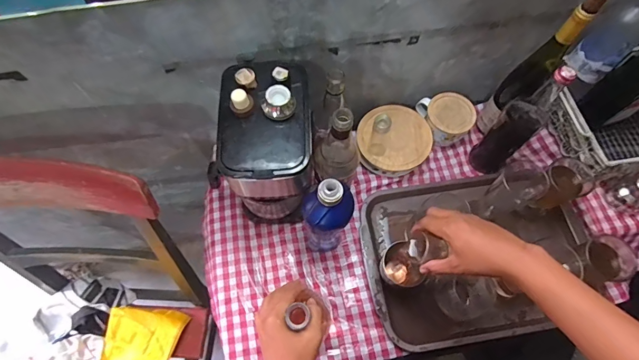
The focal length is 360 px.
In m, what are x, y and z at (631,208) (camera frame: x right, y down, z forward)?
(0.590, 0.054, 0.682)

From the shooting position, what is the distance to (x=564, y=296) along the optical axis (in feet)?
1.298

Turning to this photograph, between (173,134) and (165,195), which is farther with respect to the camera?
(165,195)

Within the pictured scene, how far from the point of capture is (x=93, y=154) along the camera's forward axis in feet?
2.444

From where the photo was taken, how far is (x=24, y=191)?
0.594 m

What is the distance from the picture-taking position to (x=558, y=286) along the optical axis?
0.402 metres

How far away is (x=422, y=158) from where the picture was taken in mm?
731

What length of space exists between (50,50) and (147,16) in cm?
15.6

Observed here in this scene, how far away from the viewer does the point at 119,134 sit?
2.352 feet

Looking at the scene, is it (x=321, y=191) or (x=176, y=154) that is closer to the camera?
(x=321, y=191)

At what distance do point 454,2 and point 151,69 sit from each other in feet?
1.658

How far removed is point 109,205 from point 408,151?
1.840ft

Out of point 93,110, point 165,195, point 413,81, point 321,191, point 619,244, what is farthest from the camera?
point 165,195

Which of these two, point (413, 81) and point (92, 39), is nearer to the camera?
point (92, 39)

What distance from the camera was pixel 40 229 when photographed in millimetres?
1007

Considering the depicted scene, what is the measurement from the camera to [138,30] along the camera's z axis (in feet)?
1.686

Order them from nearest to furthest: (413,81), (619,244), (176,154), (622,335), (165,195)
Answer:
1. (622,335)
2. (619,244)
3. (413,81)
4. (176,154)
5. (165,195)

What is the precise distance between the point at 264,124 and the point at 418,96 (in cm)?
41.2

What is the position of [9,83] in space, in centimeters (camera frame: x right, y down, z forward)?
(-47.9, -14.9, 55.7)

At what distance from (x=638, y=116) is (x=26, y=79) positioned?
3.781 ft

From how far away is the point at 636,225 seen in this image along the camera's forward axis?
682mm

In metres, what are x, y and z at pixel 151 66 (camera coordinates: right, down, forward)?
(-0.271, -0.183, 0.581)

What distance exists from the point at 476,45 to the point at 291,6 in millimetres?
368
